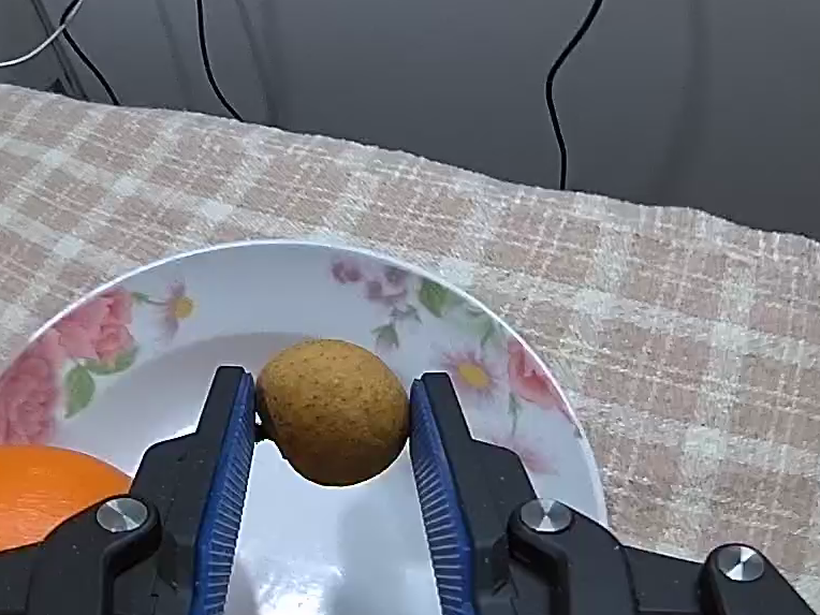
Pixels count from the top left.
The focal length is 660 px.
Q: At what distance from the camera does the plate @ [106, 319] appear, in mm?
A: Approximately 195 mm.
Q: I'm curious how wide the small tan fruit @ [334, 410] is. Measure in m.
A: Approximately 0.026 m.
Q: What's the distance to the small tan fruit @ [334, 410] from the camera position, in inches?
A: Approximately 4.4 in.
